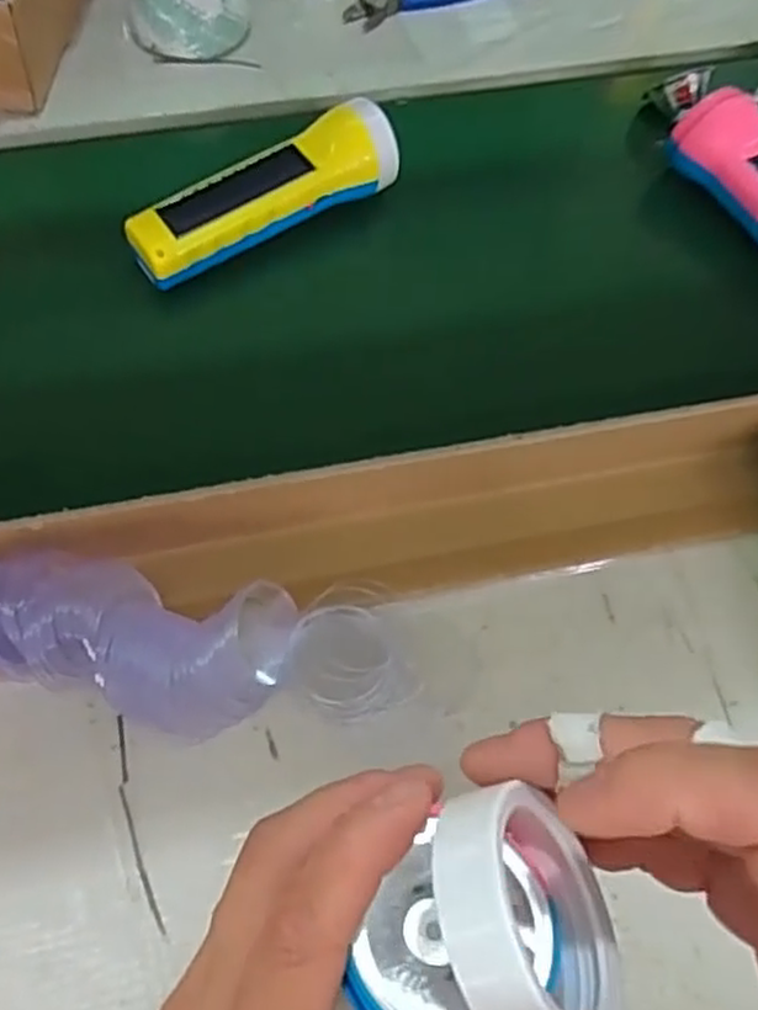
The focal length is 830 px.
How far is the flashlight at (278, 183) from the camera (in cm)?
48.4
